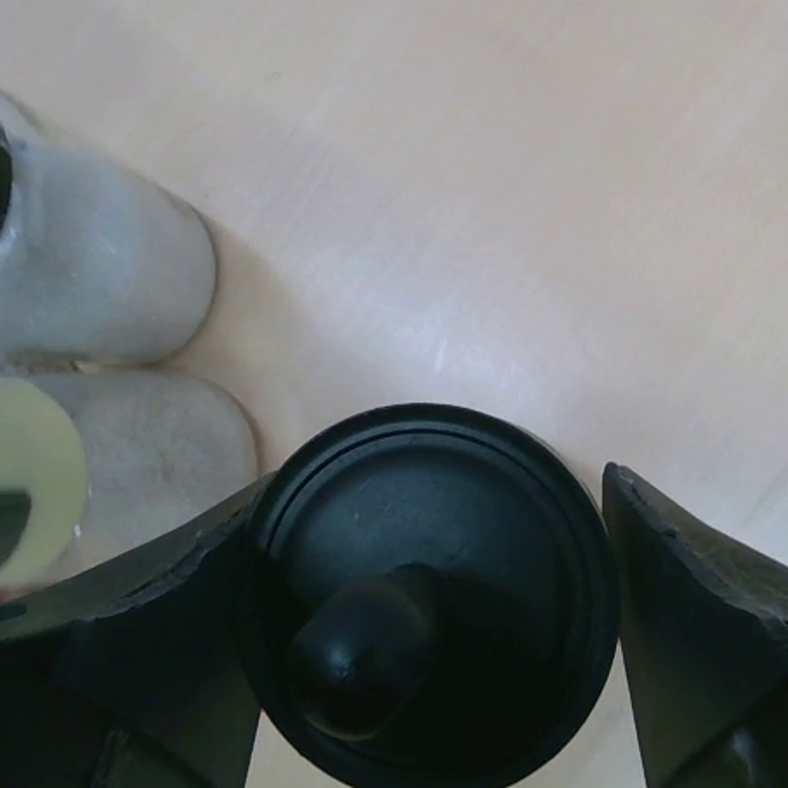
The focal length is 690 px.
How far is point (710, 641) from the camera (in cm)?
7.7
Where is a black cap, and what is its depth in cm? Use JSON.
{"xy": [429, 615], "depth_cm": 8.3}
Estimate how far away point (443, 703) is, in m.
0.10
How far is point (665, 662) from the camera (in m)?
0.10
